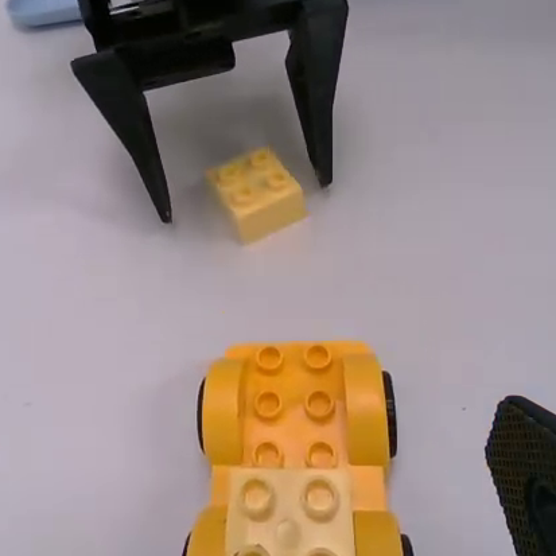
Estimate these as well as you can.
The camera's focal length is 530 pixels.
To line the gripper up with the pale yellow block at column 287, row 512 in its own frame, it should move 1.2 centimetres to the right and 4.7 centimetres down.
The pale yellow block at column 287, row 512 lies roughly 5.1 centimetres from the fingertips.
